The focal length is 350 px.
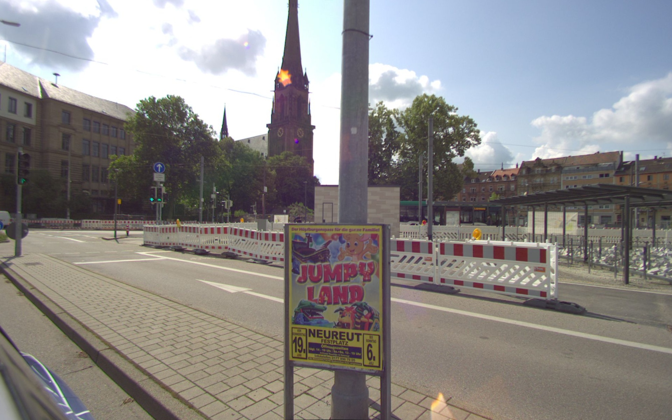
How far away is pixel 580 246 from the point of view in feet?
61.9

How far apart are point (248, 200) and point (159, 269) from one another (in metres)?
54.7

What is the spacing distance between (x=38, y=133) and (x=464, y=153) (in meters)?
67.1

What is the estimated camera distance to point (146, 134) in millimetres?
51713

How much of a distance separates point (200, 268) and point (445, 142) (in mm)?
48441

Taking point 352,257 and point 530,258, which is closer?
point 530,258

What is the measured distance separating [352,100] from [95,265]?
10994 mm

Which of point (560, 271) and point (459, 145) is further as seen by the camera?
point (459, 145)

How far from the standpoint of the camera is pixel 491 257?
6833 mm

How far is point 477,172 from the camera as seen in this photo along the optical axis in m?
54.6

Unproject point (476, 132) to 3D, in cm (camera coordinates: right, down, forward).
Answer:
(2113, -1078, 5077)

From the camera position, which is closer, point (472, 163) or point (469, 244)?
point (469, 244)

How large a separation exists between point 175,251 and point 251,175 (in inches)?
2193

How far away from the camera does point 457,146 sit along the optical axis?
53309mm

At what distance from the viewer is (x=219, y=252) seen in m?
16.6

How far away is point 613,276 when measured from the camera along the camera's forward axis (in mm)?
10806

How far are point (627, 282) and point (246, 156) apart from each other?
61.3 meters

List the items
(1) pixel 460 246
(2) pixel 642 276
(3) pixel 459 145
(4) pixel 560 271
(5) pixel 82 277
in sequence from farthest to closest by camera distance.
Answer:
(3) pixel 459 145 → (1) pixel 460 246 → (2) pixel 642 276 → (5) pixel 82 277 → (4) pixel 560 271

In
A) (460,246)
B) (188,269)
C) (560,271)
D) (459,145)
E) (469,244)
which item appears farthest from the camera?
(459,145)

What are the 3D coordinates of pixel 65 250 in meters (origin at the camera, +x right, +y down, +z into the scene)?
(-12.01, 1.83, 15.81)

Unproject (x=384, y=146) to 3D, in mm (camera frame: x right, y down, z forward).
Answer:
(9105, -10288, 59692)

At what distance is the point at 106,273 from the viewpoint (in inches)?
347

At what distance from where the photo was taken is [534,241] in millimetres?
18213
